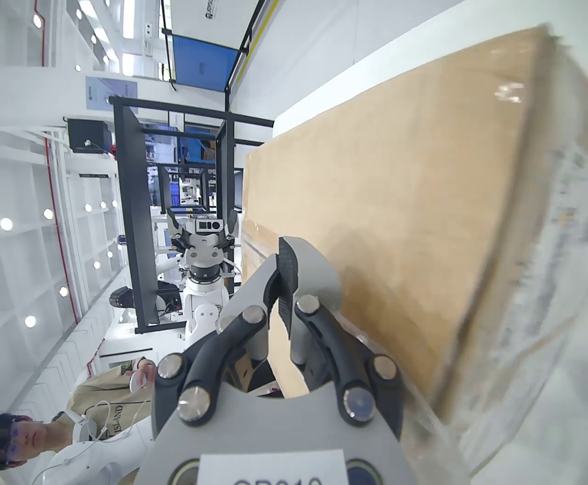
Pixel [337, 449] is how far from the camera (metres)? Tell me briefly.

Roughly 0.046 m from the viewpoint.

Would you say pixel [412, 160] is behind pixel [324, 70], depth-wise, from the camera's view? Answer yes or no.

No.

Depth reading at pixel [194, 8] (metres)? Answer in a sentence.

Its depth is about 2.303 m.

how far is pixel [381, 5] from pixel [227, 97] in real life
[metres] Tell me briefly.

Close to 3.503 m.

